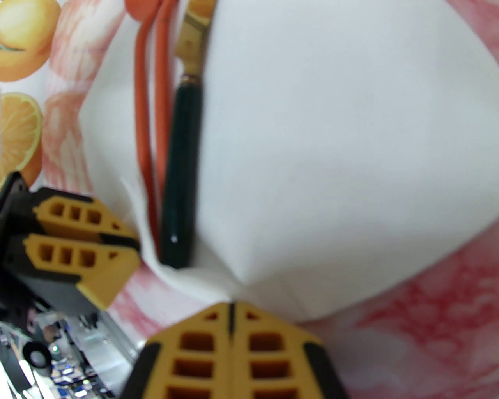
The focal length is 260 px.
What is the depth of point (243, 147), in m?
0.085
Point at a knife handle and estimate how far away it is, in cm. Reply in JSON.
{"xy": [179, 198], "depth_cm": 9.7}
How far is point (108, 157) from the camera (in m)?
0.159
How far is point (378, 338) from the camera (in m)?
0.059
